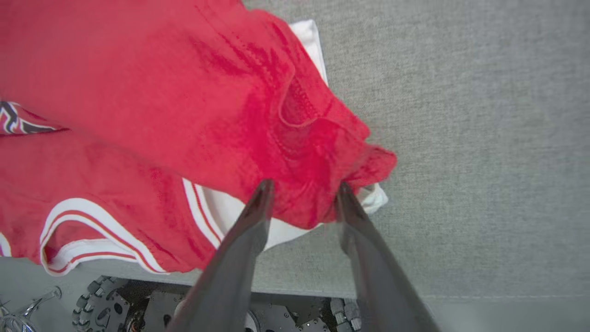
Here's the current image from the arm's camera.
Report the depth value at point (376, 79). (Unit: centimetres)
11.5cm or so.
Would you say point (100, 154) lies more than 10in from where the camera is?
No.
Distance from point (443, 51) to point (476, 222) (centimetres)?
I'd say 9.0cm.
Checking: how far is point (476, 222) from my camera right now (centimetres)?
I'd estimate 11.8cm.
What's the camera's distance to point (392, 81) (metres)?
Its depth is about 0.114m.
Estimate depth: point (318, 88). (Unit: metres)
About 0.116m.
